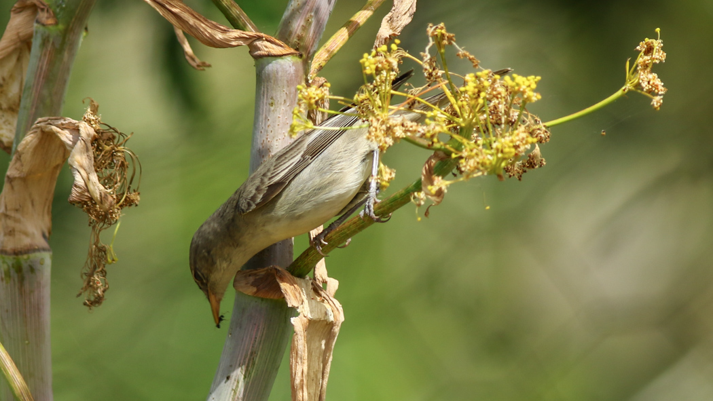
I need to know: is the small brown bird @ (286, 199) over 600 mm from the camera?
Nope
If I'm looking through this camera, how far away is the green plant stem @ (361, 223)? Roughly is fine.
Roughly 227 mm
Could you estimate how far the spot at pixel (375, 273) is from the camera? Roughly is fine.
Roughly 404 mm
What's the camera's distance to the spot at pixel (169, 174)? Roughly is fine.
Roughly 401 mm
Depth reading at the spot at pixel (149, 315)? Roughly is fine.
Roughly 392 mm
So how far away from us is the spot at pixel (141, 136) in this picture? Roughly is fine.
Roughly 399 mm
